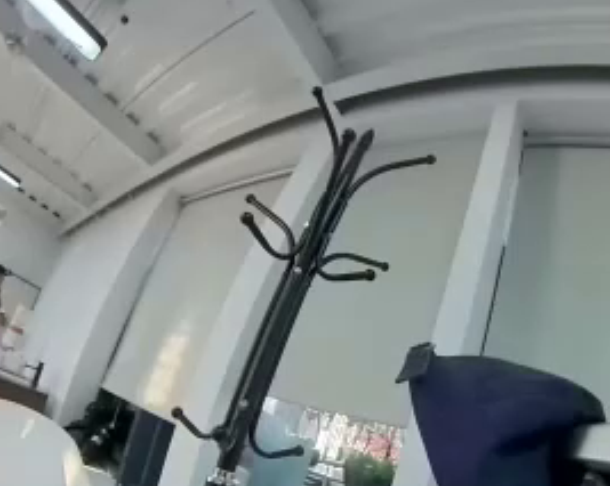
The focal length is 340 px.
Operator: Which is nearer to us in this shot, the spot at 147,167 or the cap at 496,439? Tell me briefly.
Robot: the cap at 496,439
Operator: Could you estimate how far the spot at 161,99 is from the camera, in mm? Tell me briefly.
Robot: 2943 mm.
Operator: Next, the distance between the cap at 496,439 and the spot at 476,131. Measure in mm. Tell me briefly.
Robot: Estimated: 1758 mm.
